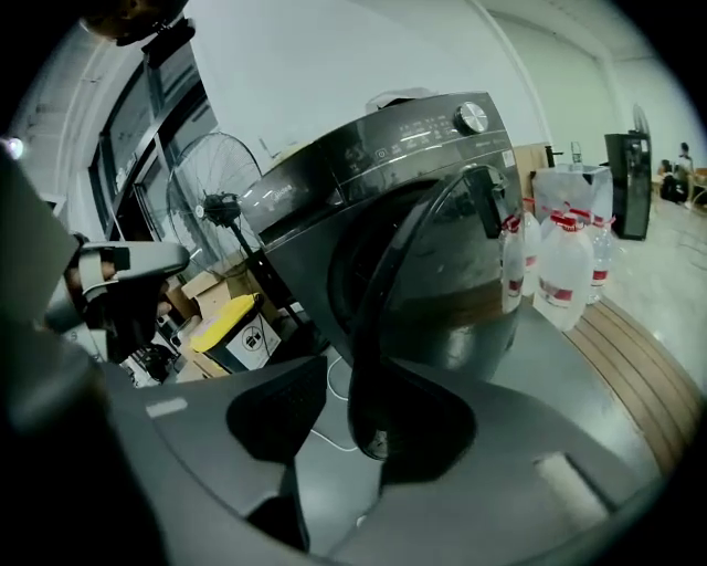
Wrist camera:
Camera distance of the spot at pixel (210, 250)? Roughly is fine. Write numbers in words.
Answer:
one thousand three hundred one millimetres
In the actual world, the spot at pixel (278, 313) is how far from the spot at pixel (215, 307)? Roughly is fine. Write numbers in words.
Answer:
five hundred sixty-six millimetres
The spot at pixel (206, 304) or the spot at pixel (278, 313), which one's closer?
Answer:
the spot at pixel (206, 304)
How far from the spot at pixel (272, 321) is the spot at pixel (206, 304)? Roughly is fine. Write numbers in words.
Answer:
five hundred eighty-seven millimetres
